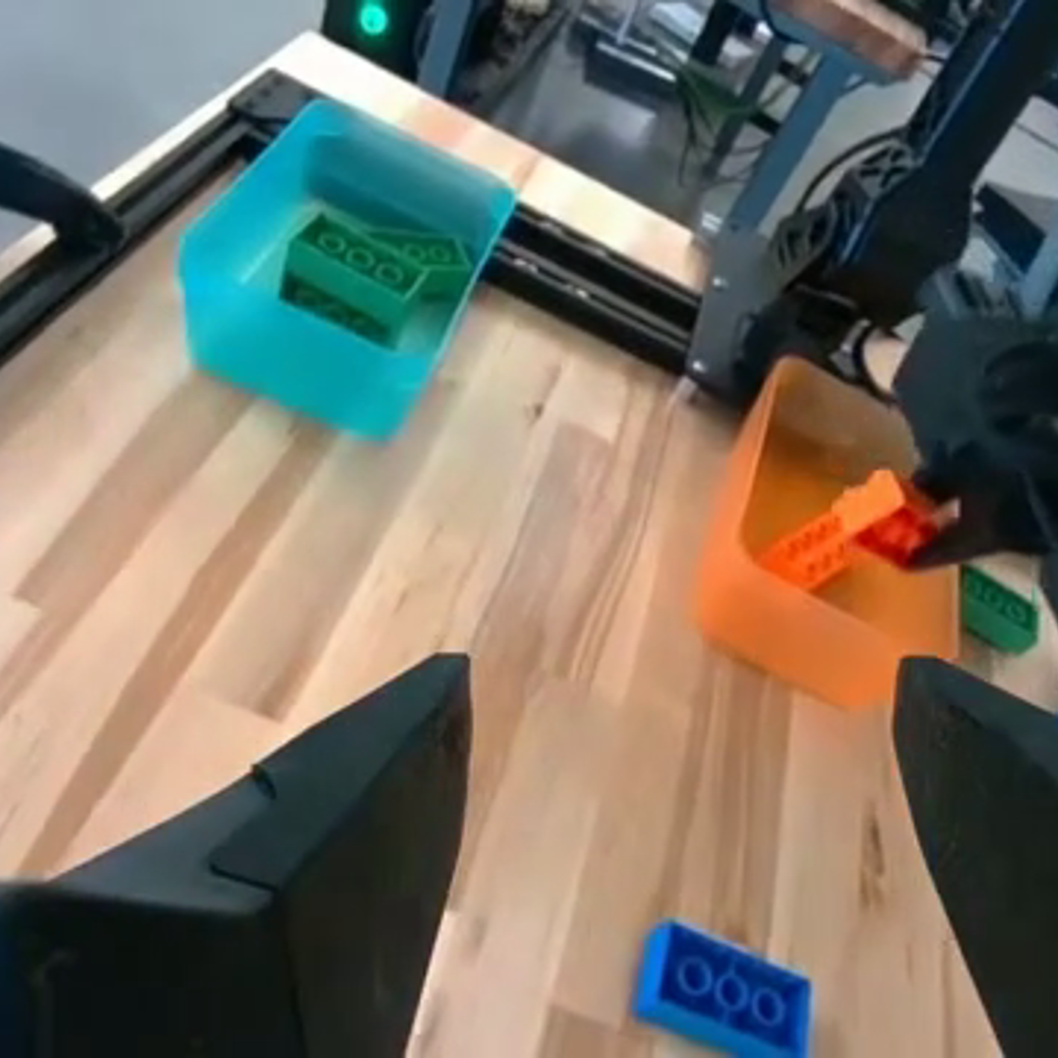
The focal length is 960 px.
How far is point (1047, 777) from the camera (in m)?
0.077
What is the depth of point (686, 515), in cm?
54.8
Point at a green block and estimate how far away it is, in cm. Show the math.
Pixel: (345, 263)
Edge pixels: (293, 244), (418, 294)
Span in the image = sqrt((418 - 293)**2 + (294 - 244)**2) = 135 px
Physical span ~ 6.7 cm
Distance from the camera = focal length * physical span / span in the image = 960 * 6.7 / 135 = 47.6 cm
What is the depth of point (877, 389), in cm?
61.1
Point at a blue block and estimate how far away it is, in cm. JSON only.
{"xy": [715, 994], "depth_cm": 35.7}
